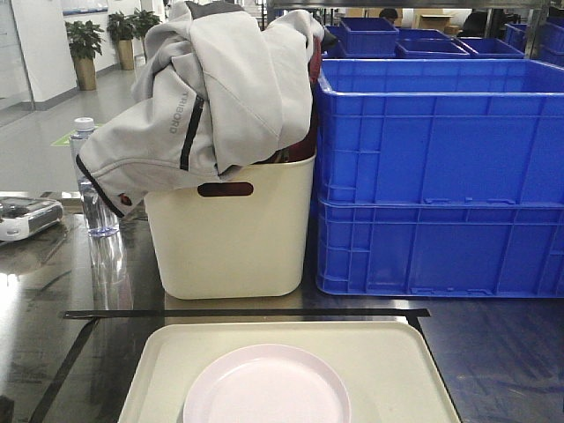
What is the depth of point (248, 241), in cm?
63.7
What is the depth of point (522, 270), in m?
0.676
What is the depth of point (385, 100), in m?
0.566
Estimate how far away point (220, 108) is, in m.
0.467
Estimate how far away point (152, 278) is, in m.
0.749
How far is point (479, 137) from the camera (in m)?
0.589
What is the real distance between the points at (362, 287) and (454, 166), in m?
0.232
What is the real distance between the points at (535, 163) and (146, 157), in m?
0.513
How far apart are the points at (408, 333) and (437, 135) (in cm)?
28.0
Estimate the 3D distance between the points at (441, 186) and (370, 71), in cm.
32.7
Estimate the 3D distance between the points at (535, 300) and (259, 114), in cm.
52.8
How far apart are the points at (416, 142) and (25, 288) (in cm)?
66.1
